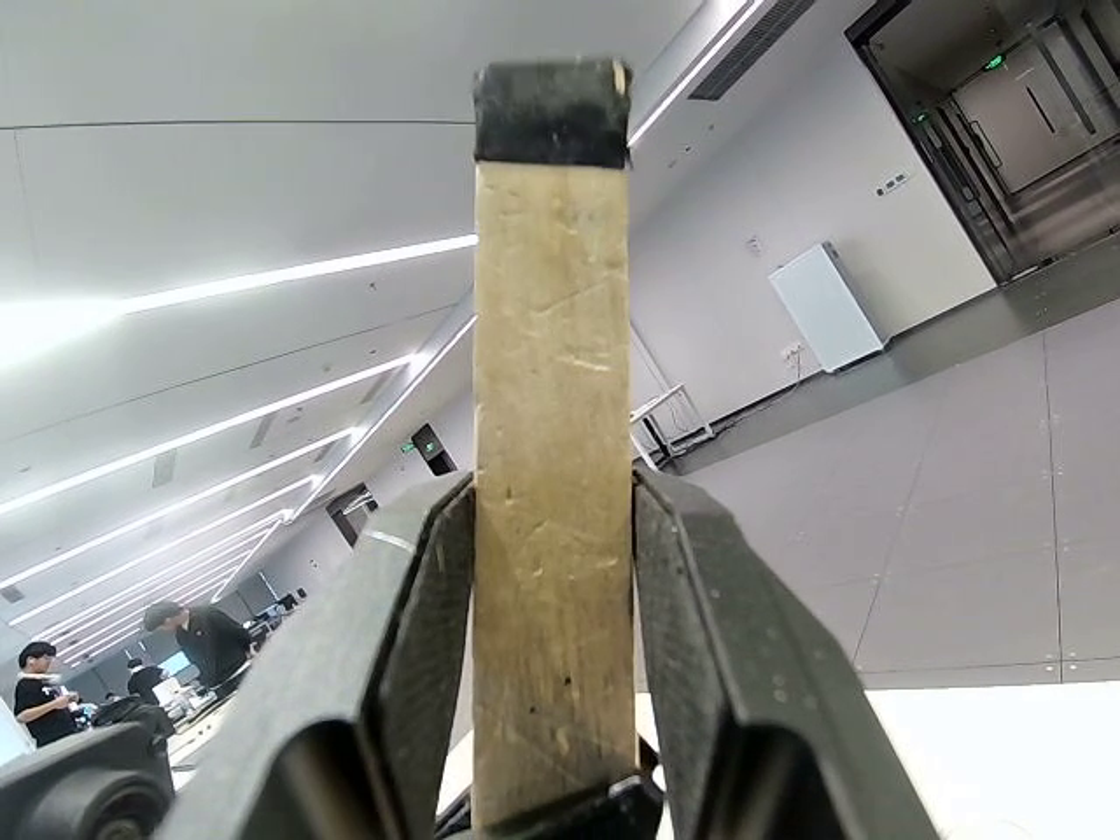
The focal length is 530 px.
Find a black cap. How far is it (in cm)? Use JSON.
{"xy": [552, 116], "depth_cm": 9.5}
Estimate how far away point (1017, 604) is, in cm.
121.8
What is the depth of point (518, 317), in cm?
9.5
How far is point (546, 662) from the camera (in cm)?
9.0
